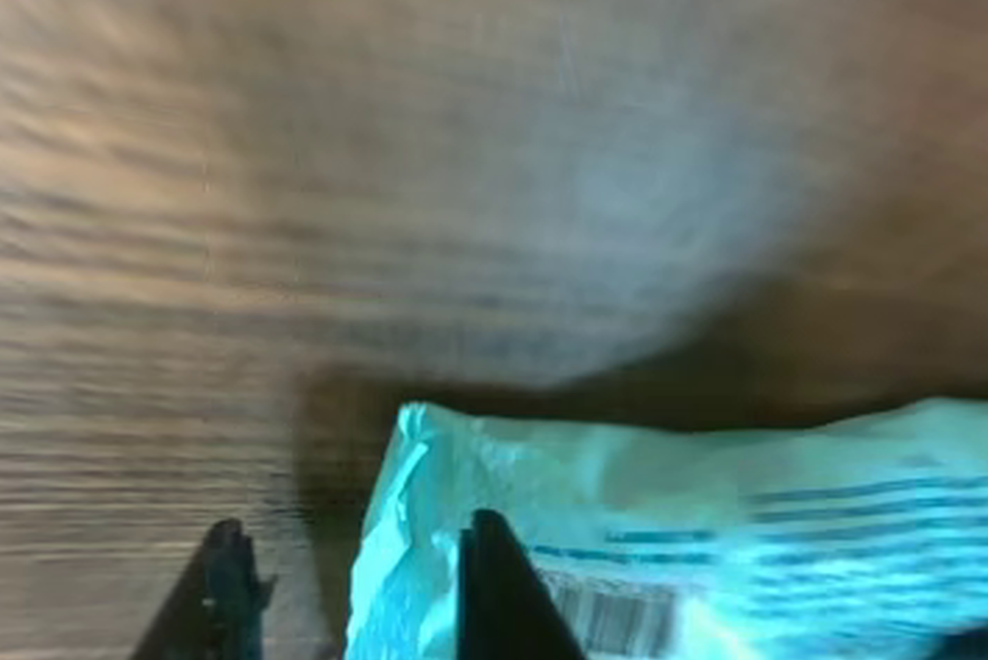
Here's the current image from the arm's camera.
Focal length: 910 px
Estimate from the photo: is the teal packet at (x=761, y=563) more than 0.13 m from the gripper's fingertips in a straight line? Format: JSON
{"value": false}
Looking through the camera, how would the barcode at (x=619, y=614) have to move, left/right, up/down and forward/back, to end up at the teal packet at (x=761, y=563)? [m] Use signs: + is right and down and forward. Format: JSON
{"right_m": 0.019, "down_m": -0.005, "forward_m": 0.003}
